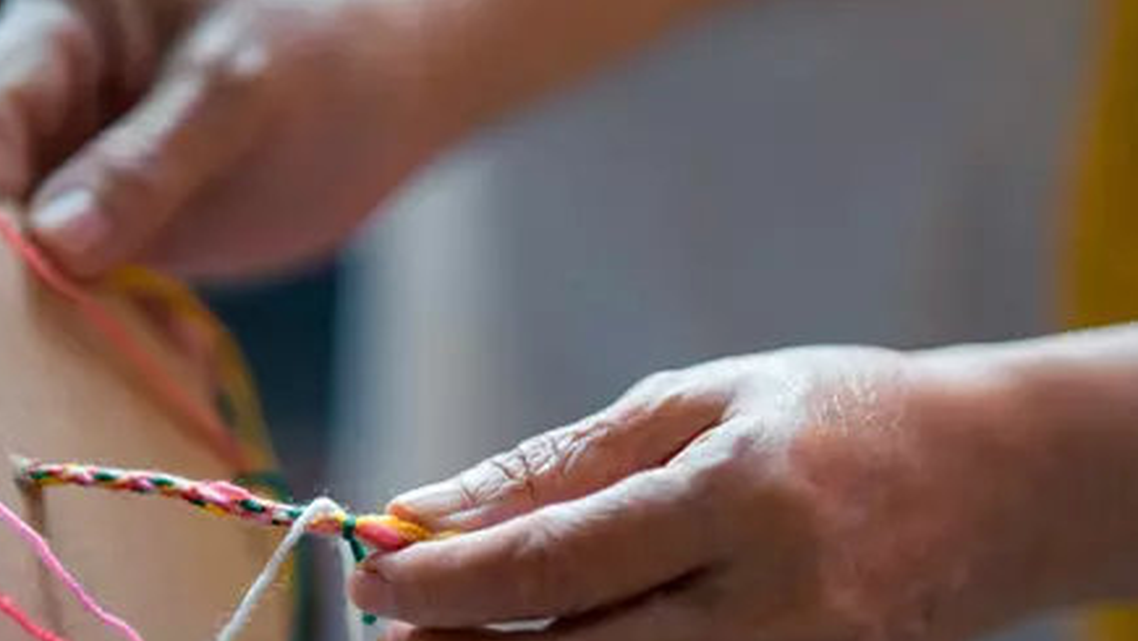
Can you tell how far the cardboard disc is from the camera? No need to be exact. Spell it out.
Eighteen inches.
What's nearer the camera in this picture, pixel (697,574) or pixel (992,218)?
Pixel (697,574).
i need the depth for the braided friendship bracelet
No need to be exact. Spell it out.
Seventeen inches.
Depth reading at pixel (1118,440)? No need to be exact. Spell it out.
Twenty inches.
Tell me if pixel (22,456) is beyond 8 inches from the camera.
Yes.
